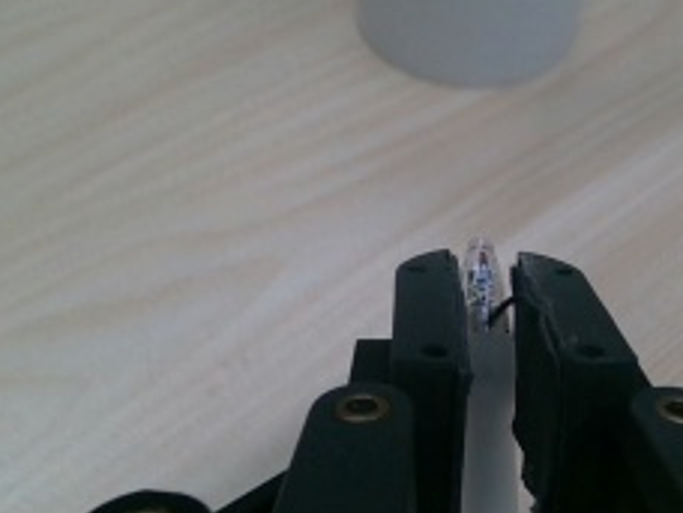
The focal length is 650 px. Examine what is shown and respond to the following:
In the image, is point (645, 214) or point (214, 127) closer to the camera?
point (645, 214)

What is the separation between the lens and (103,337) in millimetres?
173

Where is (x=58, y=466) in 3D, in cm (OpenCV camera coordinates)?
(-6.3, 4.7, 15.4)

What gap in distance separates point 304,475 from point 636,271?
14.3 cm

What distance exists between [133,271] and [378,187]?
7.3 cm

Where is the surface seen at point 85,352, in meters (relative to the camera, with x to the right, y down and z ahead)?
(-0.063, 0.024, 0.171)

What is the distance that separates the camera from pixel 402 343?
0.268ft

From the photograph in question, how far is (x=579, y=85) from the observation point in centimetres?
22.1

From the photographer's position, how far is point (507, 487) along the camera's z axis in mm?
95

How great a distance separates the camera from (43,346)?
0.568ft

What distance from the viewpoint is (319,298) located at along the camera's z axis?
176 millimetres

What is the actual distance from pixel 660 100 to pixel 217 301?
162mm

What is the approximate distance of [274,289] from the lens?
0.179 m

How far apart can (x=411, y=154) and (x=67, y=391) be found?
0.116 metres

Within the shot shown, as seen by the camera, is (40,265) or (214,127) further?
(214,127)

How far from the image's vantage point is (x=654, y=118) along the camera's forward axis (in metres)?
0.210

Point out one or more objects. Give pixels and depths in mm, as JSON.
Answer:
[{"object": "table", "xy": [64, 187], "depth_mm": 205}]

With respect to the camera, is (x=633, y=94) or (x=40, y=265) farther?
(x=633, y=94)
